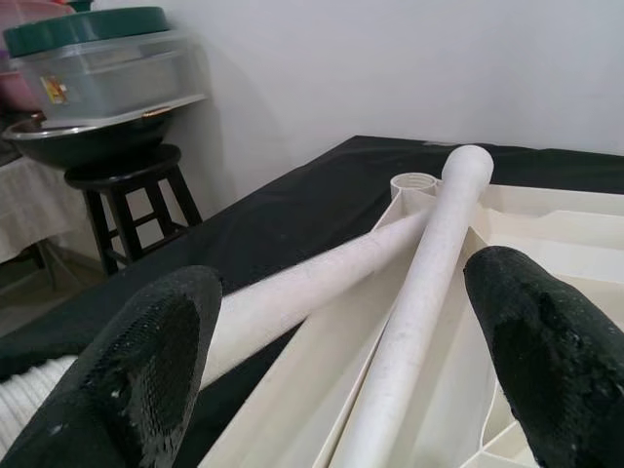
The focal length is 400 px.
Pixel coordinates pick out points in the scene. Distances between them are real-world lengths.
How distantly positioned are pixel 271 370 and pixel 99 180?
81.4 centimetres

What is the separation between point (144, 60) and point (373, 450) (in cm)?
88.5

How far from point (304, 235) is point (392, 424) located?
28.3 centimetres

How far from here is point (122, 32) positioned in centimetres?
79.9

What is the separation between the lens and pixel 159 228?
1.16m

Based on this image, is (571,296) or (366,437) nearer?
(571,296)

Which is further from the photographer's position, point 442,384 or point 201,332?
point 442,384

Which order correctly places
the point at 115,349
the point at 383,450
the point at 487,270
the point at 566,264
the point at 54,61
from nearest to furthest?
1. the point at 115,349
2. the point at 487,270
3. the point at 383,450
4. the point at 566,264
5. the point at 54,61

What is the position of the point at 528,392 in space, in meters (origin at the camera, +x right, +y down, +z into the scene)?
(0.041, 0.030, 0.075)

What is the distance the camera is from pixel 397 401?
0.709ft

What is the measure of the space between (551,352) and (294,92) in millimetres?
799

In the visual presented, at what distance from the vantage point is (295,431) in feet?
0.70

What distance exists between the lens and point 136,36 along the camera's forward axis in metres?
0.82

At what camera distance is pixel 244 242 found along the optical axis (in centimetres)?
47.2

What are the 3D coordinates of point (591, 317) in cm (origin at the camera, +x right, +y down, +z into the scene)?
(4.6, 1.4, 6.6)

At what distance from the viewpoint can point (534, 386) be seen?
0.07 meters

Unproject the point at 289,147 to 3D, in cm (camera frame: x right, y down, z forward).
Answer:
(-5.1, -18.4, 87.1)

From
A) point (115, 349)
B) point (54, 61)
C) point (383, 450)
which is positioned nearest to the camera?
point (115, 349)

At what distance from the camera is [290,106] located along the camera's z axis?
0.82 metres

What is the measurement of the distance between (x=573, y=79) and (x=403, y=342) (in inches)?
19.49

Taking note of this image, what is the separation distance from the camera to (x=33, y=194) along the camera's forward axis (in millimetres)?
1007

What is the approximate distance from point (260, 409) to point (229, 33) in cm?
81.2

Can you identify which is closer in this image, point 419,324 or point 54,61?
point 419,324
